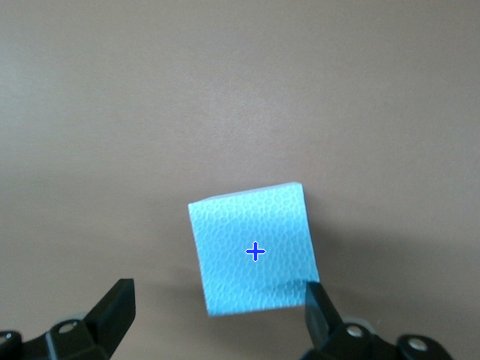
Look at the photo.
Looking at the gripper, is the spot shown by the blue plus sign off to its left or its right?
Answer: right
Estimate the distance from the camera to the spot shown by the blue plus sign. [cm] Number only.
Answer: 16.8
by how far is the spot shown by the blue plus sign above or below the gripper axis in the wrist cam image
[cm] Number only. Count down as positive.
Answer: -1.8
